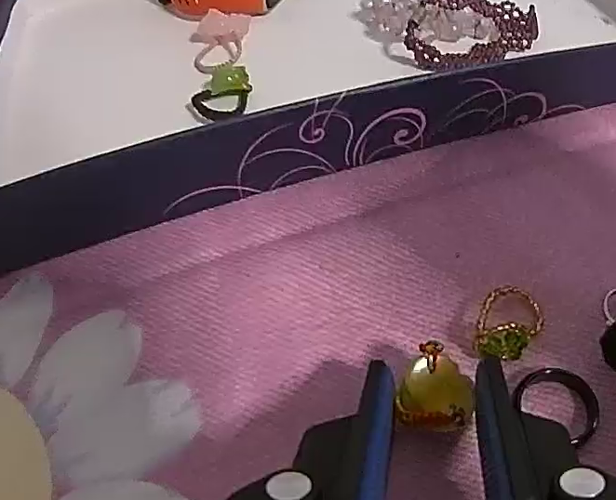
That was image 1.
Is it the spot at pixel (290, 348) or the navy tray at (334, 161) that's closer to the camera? The spot at pixel (290, 348) is closest.
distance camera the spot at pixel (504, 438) I'd estimate 3.5 inches.
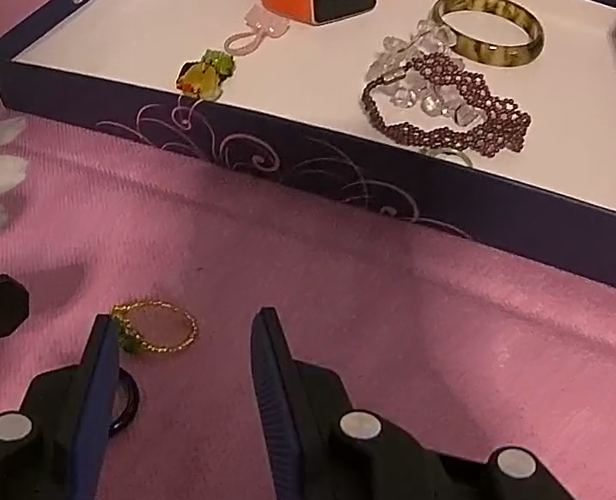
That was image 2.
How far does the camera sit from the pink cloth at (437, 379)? Roughly 5.7 inches.
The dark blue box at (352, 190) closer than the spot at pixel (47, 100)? Yes.
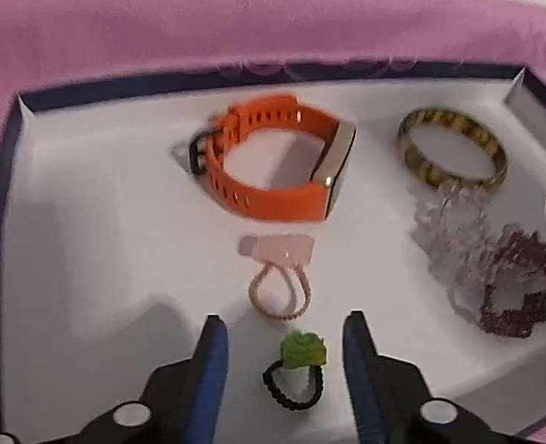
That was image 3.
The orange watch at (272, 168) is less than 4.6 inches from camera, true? No.
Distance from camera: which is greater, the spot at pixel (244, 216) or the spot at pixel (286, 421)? It's the spot at pixel (244, 216).
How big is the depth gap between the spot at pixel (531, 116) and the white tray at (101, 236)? Roughly 3.4 inches farther from the camera.
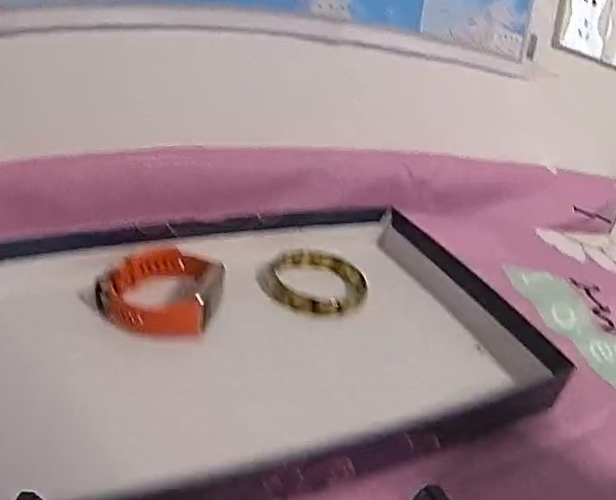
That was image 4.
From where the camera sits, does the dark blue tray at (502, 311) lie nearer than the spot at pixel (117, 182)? Yes.
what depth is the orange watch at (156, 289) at That's 12.3 inches.
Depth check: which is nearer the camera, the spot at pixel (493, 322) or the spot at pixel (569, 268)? It looks like the spot at pixel (493, 322) is nearer.
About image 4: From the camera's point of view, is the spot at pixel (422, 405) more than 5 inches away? Yes.
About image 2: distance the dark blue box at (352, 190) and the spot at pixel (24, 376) Around 4.8 inches.
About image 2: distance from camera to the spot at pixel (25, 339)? It's about 5.8 inches away.
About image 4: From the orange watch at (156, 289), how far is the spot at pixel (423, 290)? About 6.9 inches, straight-line.
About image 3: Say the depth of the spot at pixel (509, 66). About 10.0 inches from the camera.
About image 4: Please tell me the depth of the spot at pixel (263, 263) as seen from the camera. The depth is 14.0 inches.
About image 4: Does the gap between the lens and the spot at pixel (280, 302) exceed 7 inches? Yes.
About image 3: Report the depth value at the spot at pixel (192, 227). It's 7.0 inches away.
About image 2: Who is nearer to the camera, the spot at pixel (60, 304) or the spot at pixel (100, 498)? Pretty sure it's the spot at pixel (100, 498).
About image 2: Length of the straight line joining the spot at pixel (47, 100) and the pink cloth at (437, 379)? Around 7.5 inches.
